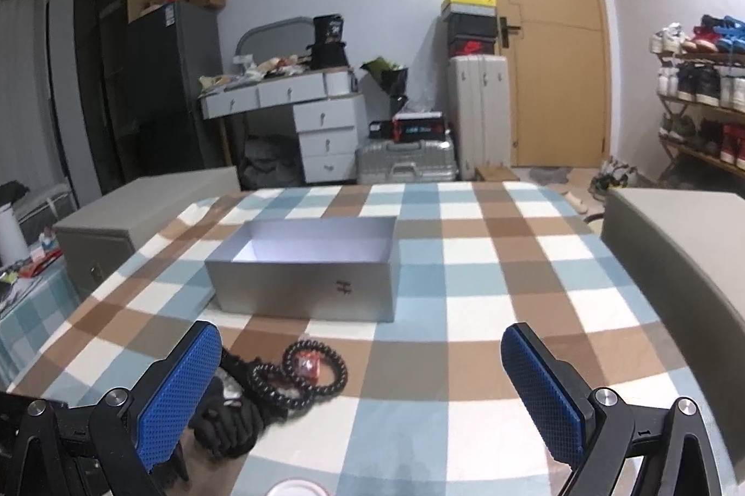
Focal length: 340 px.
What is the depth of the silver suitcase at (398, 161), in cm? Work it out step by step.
Actual size ≈ 45.4 cm
Edge pixels: (357, 163), (455, 159)
Apparent size = √((455 - 357)² + (163 - 159)²) = 98 px
Depth = focal length × actual size / apparent size = 340 × 45.4 / 98 = 157.5 cm
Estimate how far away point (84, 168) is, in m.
2.176
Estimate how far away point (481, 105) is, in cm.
152.4
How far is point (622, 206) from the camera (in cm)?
36.3
